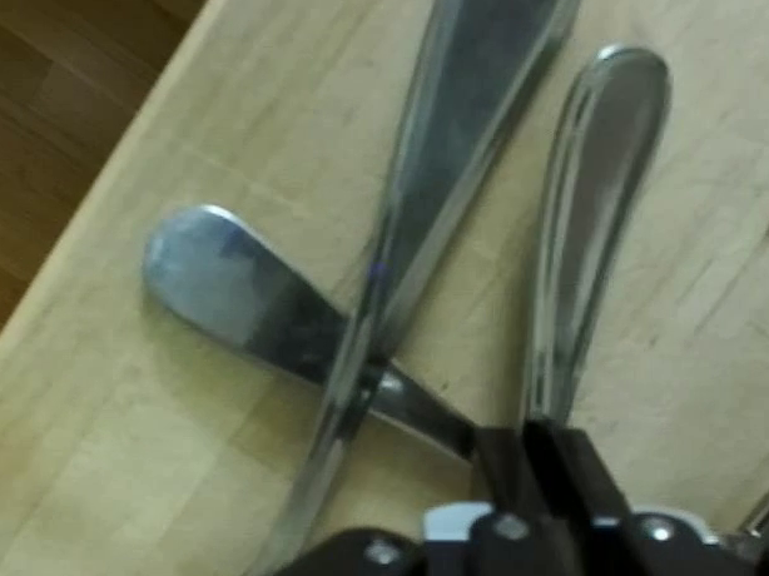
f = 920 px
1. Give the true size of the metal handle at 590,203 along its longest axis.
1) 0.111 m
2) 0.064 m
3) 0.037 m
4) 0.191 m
2
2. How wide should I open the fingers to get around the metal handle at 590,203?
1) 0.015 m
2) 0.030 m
1
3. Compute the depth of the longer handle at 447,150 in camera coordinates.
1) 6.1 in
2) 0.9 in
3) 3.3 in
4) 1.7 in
1
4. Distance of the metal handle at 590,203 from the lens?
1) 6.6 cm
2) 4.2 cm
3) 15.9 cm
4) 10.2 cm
3
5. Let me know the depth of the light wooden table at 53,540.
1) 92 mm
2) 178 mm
2
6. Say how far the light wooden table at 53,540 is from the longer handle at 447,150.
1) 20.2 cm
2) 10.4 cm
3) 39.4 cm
2
